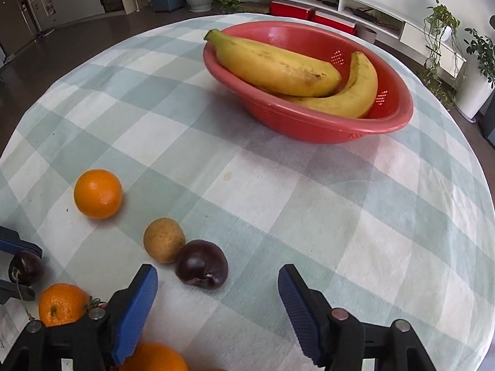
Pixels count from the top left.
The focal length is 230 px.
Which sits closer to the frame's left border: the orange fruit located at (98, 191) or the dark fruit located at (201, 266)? the orange fruit
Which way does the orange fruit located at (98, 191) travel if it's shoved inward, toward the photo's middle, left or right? right
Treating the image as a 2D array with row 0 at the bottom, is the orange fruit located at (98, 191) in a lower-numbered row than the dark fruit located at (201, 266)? no
